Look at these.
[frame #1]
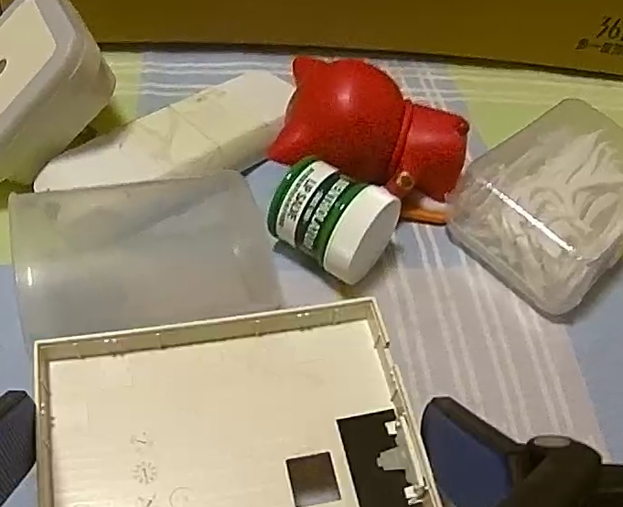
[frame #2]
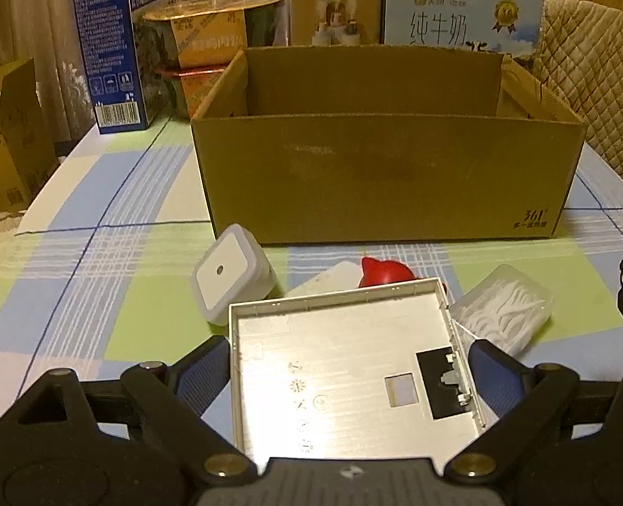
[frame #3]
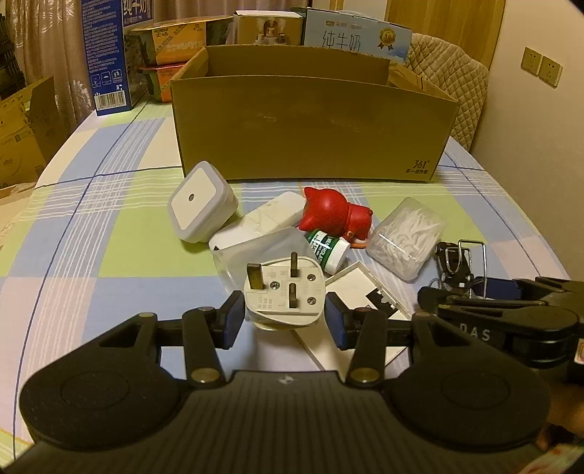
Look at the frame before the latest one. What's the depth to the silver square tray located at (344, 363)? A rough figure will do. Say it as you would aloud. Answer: One hundred fifty-one millimetres.
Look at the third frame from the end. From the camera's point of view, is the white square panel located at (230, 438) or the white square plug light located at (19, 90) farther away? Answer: The white square plug light.
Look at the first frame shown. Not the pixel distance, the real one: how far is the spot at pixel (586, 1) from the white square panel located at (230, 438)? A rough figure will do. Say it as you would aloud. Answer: Two hundred sixty-five millimetres.
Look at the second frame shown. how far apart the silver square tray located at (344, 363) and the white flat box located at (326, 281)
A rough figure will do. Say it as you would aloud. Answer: One hundred eighty-one millimetres.
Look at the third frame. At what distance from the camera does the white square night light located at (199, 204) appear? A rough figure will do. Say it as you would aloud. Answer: Two hundred twenty-seven millimetres.
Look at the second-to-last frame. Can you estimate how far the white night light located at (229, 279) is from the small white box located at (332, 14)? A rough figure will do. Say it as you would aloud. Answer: Four hundred twenty-five millimetres.
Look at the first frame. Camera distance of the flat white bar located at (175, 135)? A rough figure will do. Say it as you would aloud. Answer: Two hundred thirty-six millimetres.
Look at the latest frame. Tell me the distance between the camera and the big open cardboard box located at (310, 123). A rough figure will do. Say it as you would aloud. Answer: Two hundred sixty-seven millimetres.
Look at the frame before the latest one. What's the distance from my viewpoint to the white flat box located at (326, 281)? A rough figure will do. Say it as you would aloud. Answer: Three hundred thirty millimetres.
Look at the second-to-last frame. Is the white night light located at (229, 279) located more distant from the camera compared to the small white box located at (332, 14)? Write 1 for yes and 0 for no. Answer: 0
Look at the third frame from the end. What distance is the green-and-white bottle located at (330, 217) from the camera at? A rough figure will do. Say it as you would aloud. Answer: Two hundred four millimetres.
